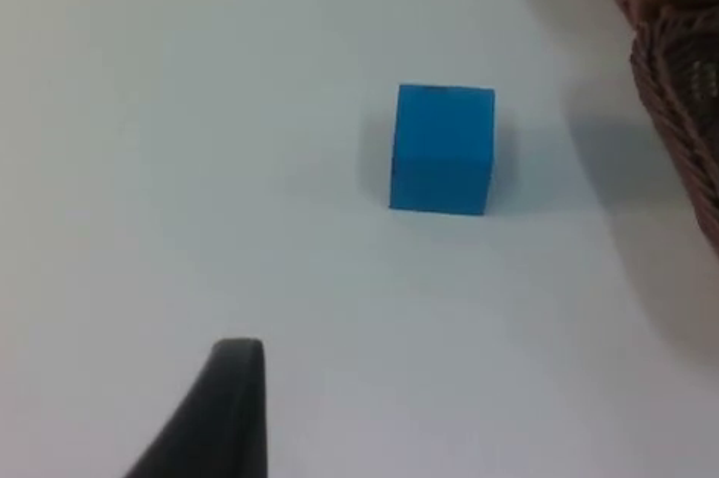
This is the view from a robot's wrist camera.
(1) What's the grasp width for the blue cube?
Solution: 4.8 centimetres
(2) How far away from the viewer does the blue cube sit?
Solution: 45.8 centimetres
